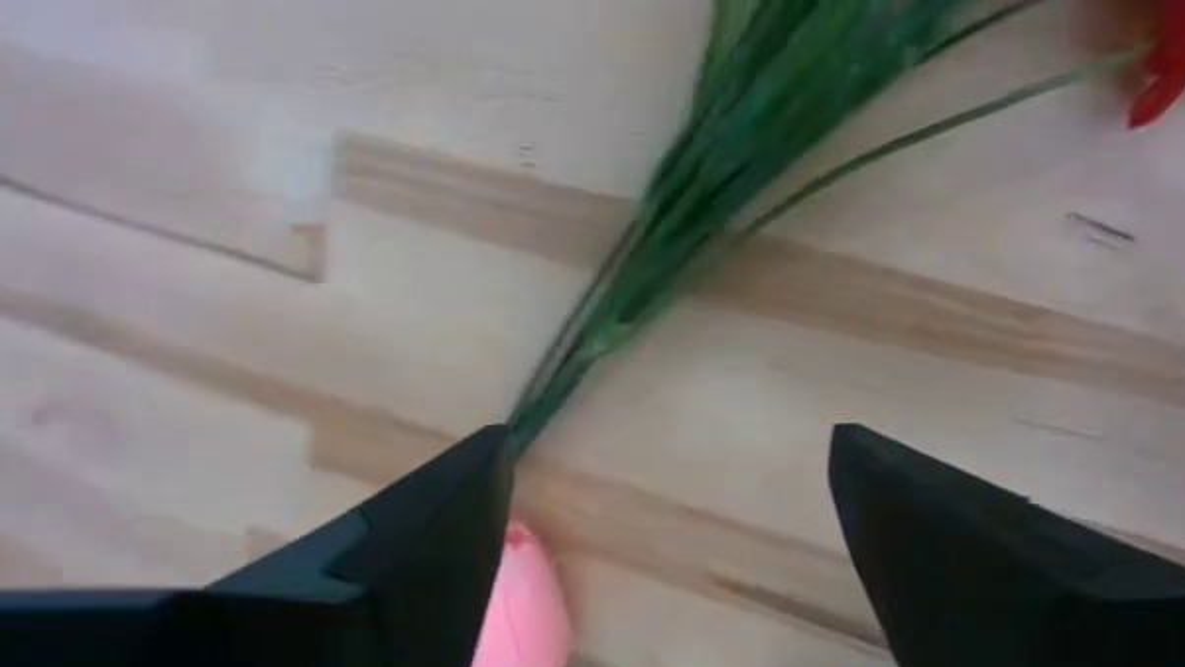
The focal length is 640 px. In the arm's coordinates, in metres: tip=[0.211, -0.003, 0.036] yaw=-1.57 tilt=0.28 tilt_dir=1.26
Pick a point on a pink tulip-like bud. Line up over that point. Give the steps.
Pink tulip-like bud: at (516, 620)
Going straight down, the gripper lands at: (722, 373)
Offset right in the picture ≈ -0.048 m
Offset up in the picture ≈ -0.065 m
Picture right, in the arm's axes = (cos(yaw), sin(yaw)) = (cos(-1.57), sin(-1.57)) = (0.001, -1.000)
Picture up, in the arm's axes = (-sin(yaw), cos(yaw)) = (1.000, 0.001)
Move = offset right · picture right + offset up · picture up = -0.048 · (0.001, -1.000) + (-0.065) · (1.000, 0.001) = (-0.065, 0.048) m
New position = tip + move = (0.211, -0.003) + (-0.065, 0.048) = (0.146, 0.045) m
Length of the move = √((-0.065)² + 0.048²) = 0.081 m
Lined up already (within 0.02 m)? 0.081 ≥ 0.02, so no
